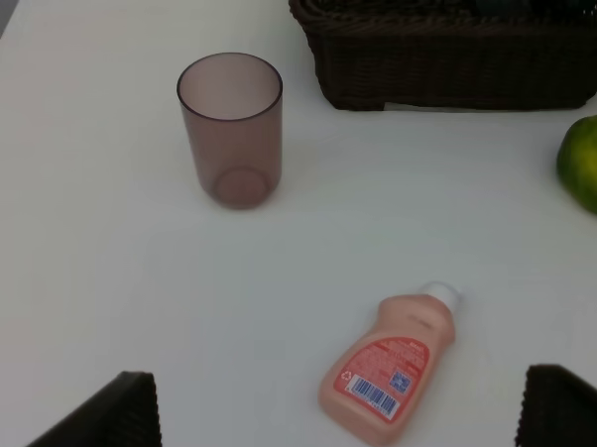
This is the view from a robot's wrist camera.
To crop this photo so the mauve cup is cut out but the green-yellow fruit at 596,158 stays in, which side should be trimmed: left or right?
left
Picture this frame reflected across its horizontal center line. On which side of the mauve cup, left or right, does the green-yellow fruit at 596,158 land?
right
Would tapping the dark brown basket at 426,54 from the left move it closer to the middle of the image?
no
